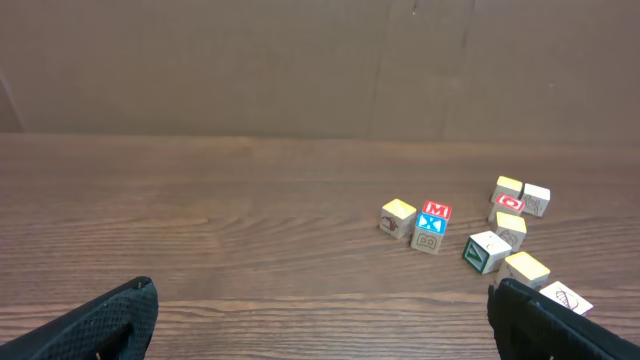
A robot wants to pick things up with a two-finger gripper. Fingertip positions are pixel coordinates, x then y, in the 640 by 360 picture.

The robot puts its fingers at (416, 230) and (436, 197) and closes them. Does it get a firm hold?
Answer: No

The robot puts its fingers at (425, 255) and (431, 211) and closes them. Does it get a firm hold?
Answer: Yes

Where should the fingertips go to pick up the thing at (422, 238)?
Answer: [[425, 255], [451, 218]]

